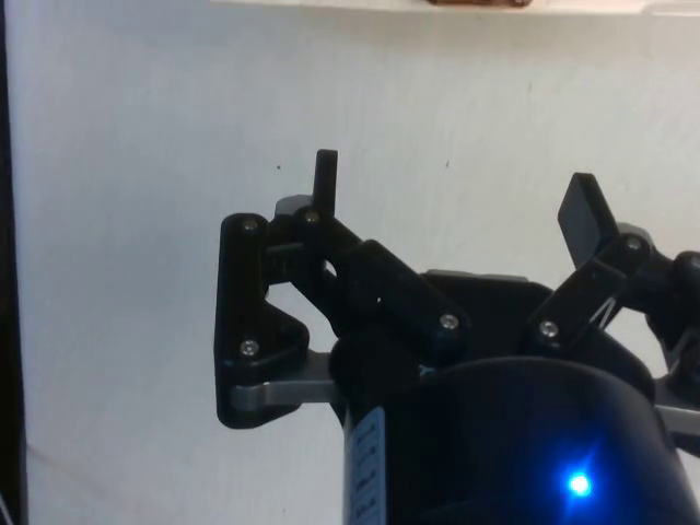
which nearer the surface at (187,486) vs the surface at (177,137)	The surface at (177,137)
the surface at (143,151) distance from the surface at (452,159)	21 centimeters
Euclidean distance the surface at (430,198) to the surface at (152,74)	20 centimeters
the surface at (81,208) z distance from camera	48 centimeters
